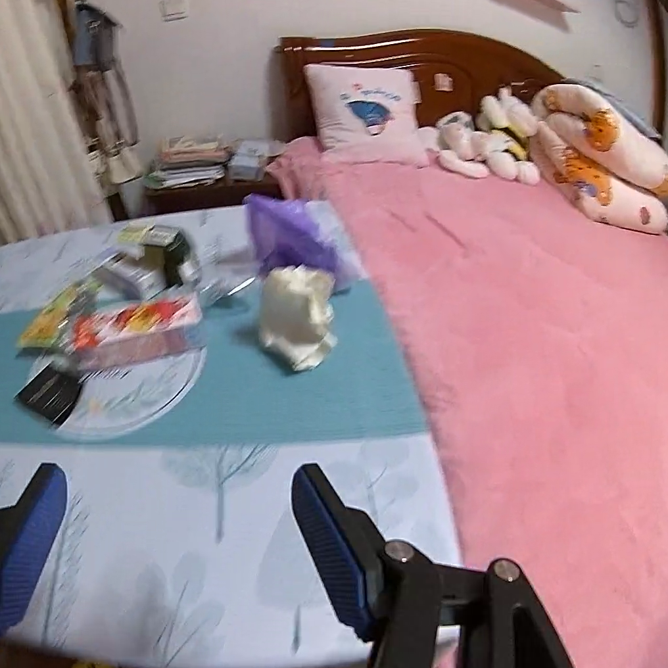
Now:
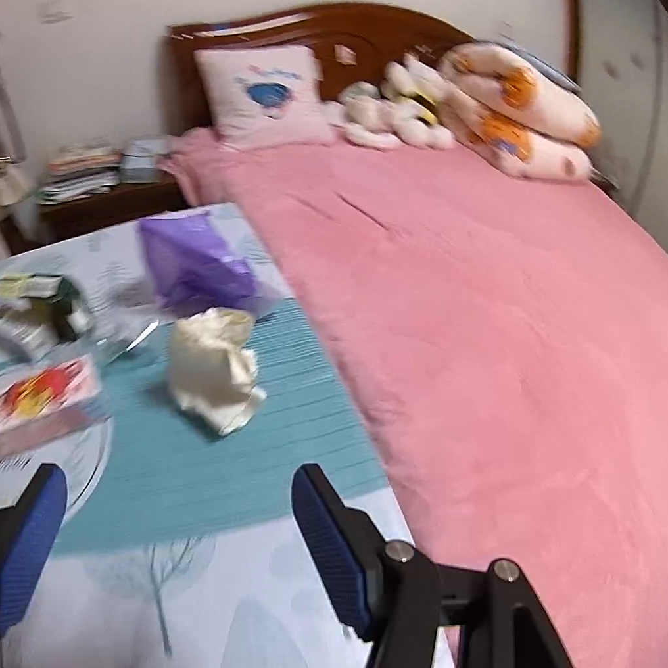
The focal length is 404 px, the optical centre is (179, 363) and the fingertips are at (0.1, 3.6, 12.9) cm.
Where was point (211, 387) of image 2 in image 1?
[292, 327]
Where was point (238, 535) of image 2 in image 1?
[299, 448]
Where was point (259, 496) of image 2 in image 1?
[321, 420]
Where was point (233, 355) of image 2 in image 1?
[313, 300]
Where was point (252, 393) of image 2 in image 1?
[326, 338]
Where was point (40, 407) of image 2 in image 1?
[148, 326]
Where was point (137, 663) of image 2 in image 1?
[189, 542]
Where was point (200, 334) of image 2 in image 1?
[289, 280]
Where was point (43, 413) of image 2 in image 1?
[151, 331]
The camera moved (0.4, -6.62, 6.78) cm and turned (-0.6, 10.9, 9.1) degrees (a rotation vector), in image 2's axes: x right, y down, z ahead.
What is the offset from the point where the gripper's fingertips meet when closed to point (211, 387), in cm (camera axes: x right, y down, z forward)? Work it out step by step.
Match in image 1: (292, 327)
Lens distortion: small
Without the rotation = (292, 327) rotated by (0.6, -10.9, -9.1) degrees = (206, 313)
Parallax in y = 313 - 387 = -74 px
Pixels from centre = 313 - 363 = -50 px
Depth = (focal length × move down - pixels from centre × move ahead) / parallax = (404 × (-6.62) - (-50) × 6.78) / (-74) = (-2674.48 - (-339)) / (-74) = -2335.48 / (-74) = 31.6 cm
Right of the camera = (x - centre x) × depth / focal length = (211 - 179) × 31.6 / 404 = 2.5 cm
Down from the camera = (y - centre y) × depth / focal length = (387 - 363) × 31.6 / 404 = 1.9 cm
From the fingertips = (right, down, depth) - fingertips = (2.5, 1.9, 31.6) - (0.1, 3.6, 12.9) = (2.4, -1.7, 18.7) cm
Is that point where the fingertips would close? no
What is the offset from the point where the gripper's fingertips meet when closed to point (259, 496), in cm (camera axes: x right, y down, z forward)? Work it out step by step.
Match in image 1: (321, 420)
Lens distortion: small
Without the rotation = (321, 420) rotated by (0.6, -10.9, -9.1) degrees = (246, 397)
Parallax in y = 397 - 496 = -99 px
Pixels from centre = 397 - 363 = 34 px
Depth = (focal length × move down - pixels from centre × move ahead) / parallax = (404 × (-6.62) - 34 × 6.78) / (-99) = (-2674.48 - 230.52) / (-99) = -2905 / (-99) = 29.3 cm
Right of the camera ≈ 6.1 cm
Down from the camera ≈ 10.1 cm
From the fingertips = (right, down, depth) - fingertips = (6.1, 10.1, 29.3) - (0.1, 3.6, 12.9) = (6.0, 6.5, 16.4) cm
Is that point where the fingertips would close? no
